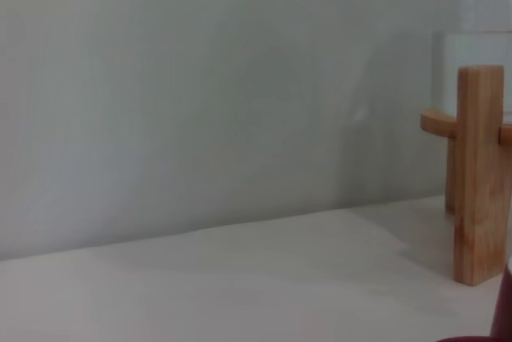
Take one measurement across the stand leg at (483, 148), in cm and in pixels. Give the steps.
True span ≈ 13.9 cm
Opposite edges: (482, 281), (485, 67)
Span in the image = √((485 - 482)² + (281 - 67)²) = 214 px
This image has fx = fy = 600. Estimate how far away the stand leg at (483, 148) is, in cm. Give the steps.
Distance = focal length · true span / span in the image = 600 · 13.9 / 214 = 39.0 cm
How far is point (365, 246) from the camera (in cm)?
46.7
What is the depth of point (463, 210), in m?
0.386
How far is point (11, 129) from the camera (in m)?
0.461
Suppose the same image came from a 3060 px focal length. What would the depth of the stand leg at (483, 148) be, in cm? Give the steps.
Distance = focal length · true span / span in the image = 3060 · 13.9 / 214 = 198.8 cm
